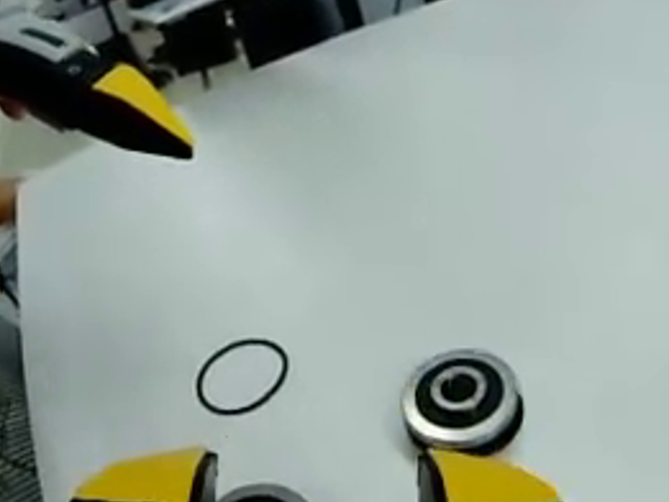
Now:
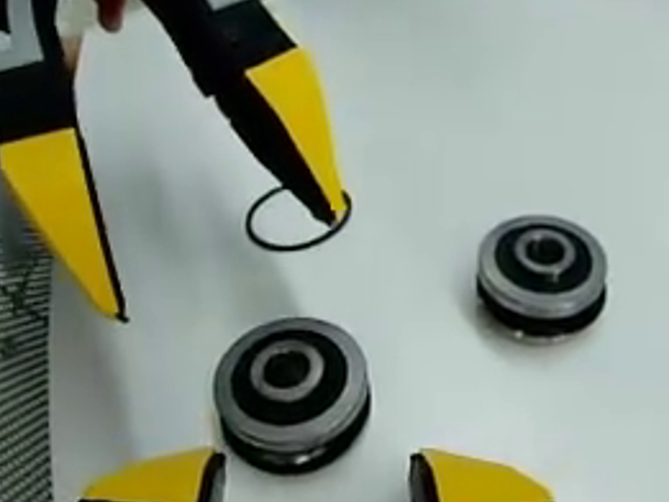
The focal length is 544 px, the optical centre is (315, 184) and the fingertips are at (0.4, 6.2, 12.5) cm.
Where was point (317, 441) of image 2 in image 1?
out of view
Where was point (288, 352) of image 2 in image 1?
out of view
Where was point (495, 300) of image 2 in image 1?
[421, 440]
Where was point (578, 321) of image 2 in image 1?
[498, 442]
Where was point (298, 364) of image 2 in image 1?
out of view
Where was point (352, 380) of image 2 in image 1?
out of view
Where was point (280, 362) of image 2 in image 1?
out of view
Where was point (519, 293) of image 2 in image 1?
[440, 432]
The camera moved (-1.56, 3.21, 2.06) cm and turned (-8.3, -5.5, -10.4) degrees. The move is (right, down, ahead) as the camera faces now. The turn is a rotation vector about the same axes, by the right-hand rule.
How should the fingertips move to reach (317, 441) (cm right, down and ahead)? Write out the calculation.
In image 1: out of view, so can't triangulate
Depth ~ 12.0 cm
Right of the camera ~ 0.0 cm
Down from the camera ~ 6.2 cm
From the fingertips = (right, down, depth) - fingertips = (0.0, 6.2, 12.0) - (0.4, 6.2, 12.5) = (-0.4, 0.0, -0.5) cm
Between the fingers? yes
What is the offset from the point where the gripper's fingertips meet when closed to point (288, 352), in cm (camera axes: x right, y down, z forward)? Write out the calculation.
In image 1: out of view, so can't triangulate
Depth ~ 14.1 cm
Right of the camera = (x - centre x) * depth / focal length = (288 - 315) * 14.1 / 544 = -0.7 cm
Down from the camera = (y - centre y) * depth / focal length = (352 - 184) * 14.1 / 544 = 4.4 cm
From the fingertips = (right, down, depth) - fingertips = (-0.7, 4.4, 14.1) - (0.4, 6.2, 12.5) = (-1.1, -1.8, 1.6) cm
Between the fingers? no
